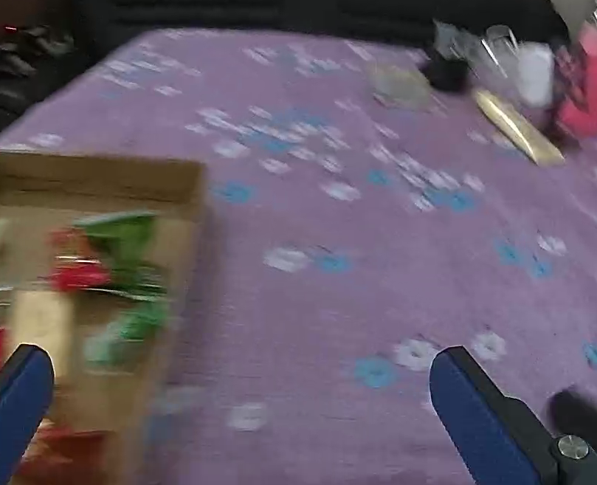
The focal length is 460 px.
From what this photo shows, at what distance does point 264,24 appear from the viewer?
4.557 feet

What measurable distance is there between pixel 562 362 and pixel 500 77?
445 millimetres

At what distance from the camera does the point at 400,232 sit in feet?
1.122

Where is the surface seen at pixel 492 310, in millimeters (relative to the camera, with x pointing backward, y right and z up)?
(-287, 133, -47)

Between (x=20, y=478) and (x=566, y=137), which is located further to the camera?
(x=566, y=137)

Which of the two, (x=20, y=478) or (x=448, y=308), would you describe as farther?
(x=448, y=308)

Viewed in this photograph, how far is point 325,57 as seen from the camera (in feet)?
2.086

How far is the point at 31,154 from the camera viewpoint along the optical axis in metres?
0.318

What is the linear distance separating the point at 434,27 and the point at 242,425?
1475 mm

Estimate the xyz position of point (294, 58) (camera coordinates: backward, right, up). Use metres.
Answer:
(-0.627, -0.002, 0.268)

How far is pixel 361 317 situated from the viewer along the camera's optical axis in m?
0.277

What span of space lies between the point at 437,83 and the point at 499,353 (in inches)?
16.85

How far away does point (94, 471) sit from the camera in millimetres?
175

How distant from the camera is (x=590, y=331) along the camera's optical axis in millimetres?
273

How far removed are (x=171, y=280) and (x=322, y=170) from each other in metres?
0.178

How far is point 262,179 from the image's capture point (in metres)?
0.382

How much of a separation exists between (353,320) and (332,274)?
3.9 cm

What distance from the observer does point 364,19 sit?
136.6 centimetres

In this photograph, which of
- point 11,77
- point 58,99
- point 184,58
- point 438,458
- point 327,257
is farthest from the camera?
point 11,77

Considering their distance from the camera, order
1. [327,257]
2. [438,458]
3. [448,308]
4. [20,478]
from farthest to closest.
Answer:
[327,257] > [448,308] > [438,458] > [20,478]

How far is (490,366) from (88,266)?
0.820 feet

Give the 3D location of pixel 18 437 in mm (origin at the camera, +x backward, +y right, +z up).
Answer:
(-83, -62, -46)

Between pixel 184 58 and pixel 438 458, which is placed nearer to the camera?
pixel 438 458
